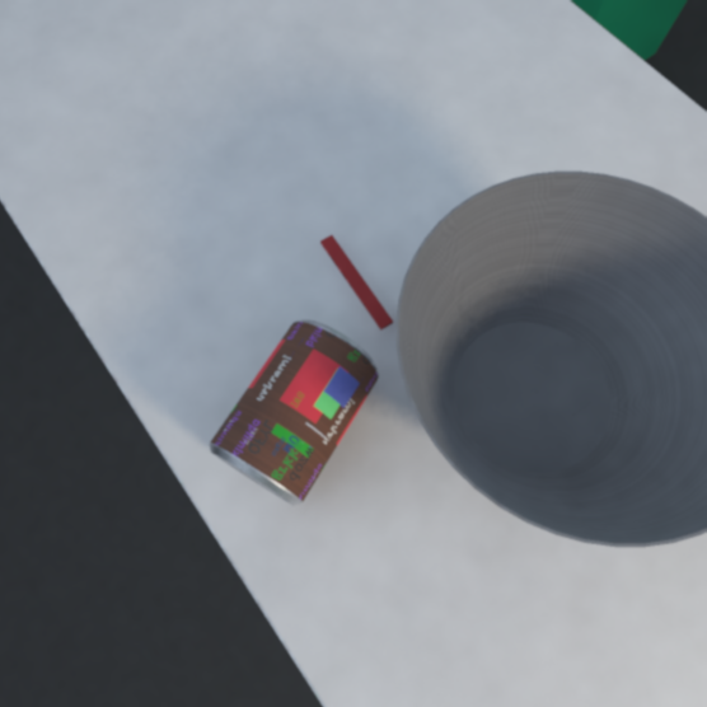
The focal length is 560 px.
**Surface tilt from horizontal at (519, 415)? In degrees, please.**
0 deg

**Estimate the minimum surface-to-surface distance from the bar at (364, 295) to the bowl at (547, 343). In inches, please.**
2.0 inches

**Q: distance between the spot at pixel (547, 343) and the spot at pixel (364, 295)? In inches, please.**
6.0 inches

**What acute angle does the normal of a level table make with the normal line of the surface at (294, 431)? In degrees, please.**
22 deg

